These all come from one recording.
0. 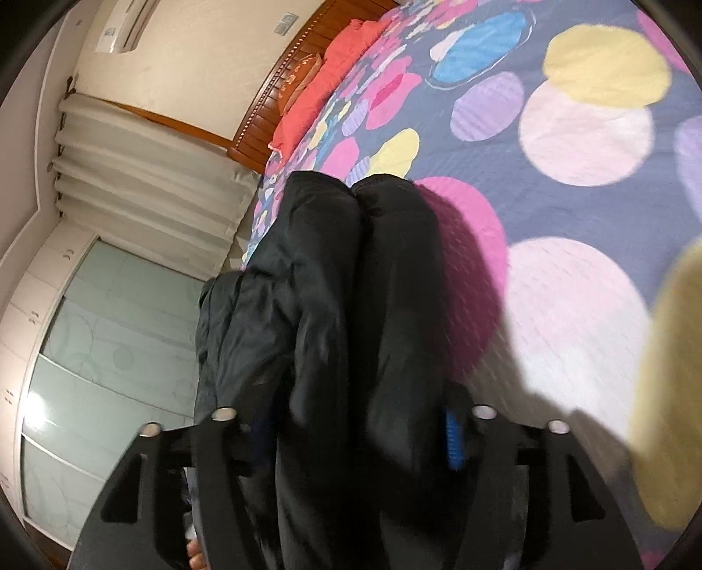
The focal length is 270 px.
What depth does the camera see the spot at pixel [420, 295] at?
11.0 cm
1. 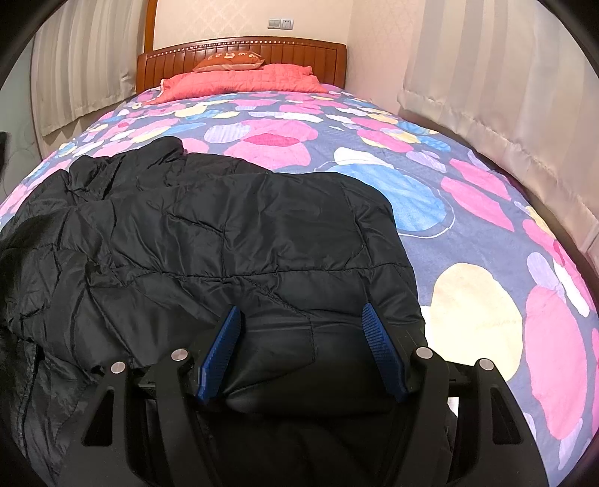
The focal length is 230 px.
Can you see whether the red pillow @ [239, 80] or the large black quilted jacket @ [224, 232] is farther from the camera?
The red pillow
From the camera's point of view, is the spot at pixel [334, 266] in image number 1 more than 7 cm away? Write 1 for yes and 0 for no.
1
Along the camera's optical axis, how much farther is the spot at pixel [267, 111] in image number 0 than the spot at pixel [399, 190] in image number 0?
119.8 cm
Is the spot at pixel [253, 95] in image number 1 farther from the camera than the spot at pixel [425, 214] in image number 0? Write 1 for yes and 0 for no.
1
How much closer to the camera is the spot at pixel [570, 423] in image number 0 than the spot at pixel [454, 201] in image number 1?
17.8 cm
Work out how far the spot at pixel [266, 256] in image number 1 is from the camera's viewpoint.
12.9 cm
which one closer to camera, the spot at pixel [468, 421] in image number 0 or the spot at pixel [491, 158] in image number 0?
The spot at pixel [468, 421] in image number 0
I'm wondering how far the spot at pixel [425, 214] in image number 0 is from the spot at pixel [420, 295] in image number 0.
5.5 cm
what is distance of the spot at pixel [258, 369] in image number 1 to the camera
8.9 cm
